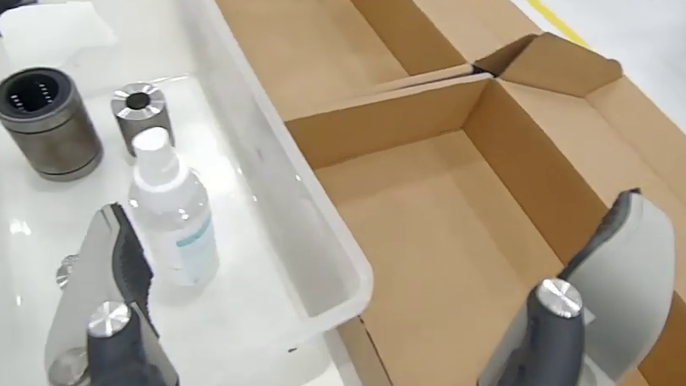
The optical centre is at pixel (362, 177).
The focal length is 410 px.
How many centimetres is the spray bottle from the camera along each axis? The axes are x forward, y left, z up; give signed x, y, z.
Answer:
(20.9, 9.1, -1.7)
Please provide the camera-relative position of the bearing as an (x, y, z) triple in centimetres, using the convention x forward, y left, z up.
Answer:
(26.4, 19.9, 3.6)
